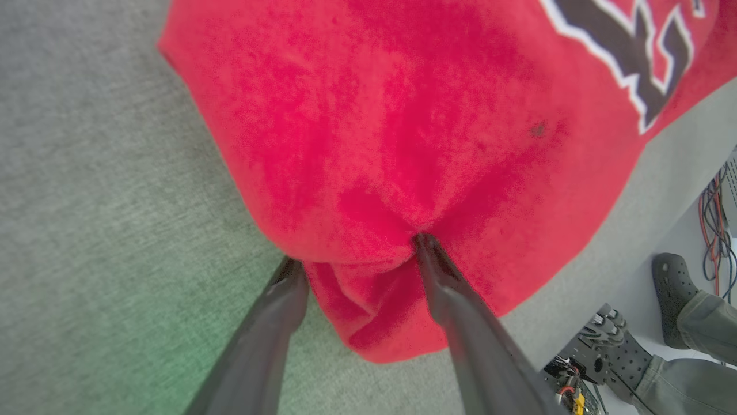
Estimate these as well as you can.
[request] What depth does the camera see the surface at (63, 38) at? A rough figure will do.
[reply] 8 centimetres
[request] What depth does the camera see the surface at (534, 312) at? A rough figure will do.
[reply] 15 centimetres
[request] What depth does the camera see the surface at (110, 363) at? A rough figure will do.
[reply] 8 centimetres
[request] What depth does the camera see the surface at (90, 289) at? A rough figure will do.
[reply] 8 centimetres
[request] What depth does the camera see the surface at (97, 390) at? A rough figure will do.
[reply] 8 centimetres
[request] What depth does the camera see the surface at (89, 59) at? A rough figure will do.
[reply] 8 centimetres
